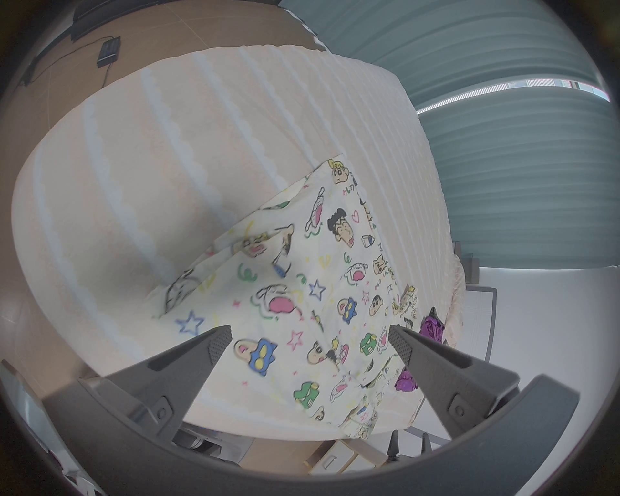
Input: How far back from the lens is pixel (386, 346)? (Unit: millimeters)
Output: 355
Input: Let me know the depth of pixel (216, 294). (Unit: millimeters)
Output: 135
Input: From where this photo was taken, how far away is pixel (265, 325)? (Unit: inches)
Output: 6.5
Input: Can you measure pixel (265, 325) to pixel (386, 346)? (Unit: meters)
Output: 0.345
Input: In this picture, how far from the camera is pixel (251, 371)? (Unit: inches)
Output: 6.0
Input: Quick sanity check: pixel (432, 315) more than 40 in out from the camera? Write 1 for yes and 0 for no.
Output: 0
